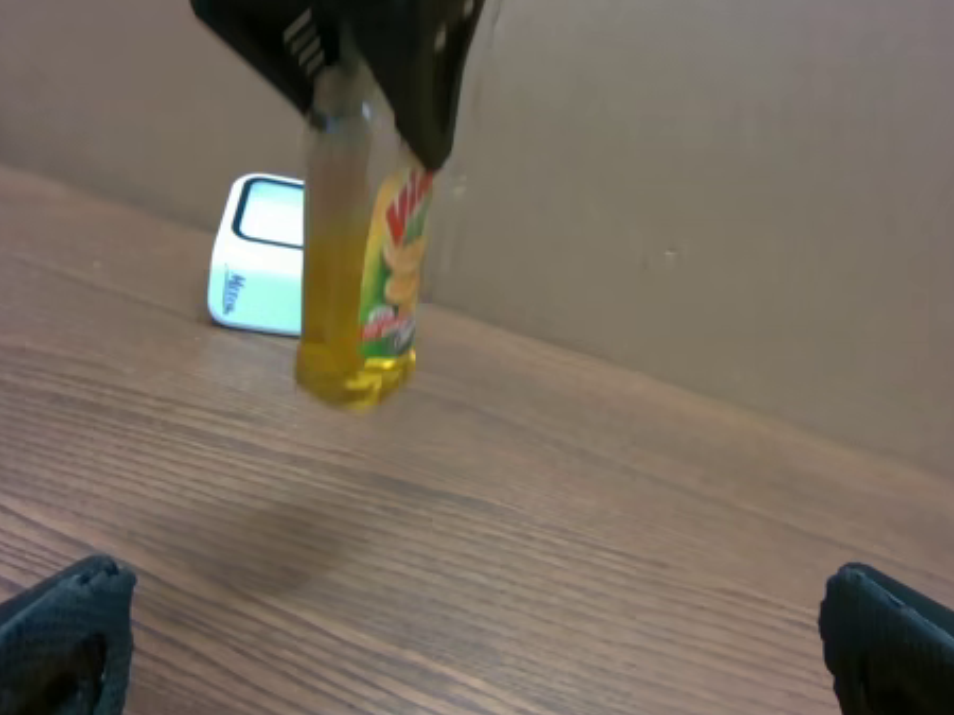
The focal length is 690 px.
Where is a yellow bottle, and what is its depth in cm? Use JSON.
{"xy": [369, 183], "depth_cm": 24.1}
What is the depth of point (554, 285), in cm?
62.4
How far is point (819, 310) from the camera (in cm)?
58.2
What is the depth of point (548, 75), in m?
0.560
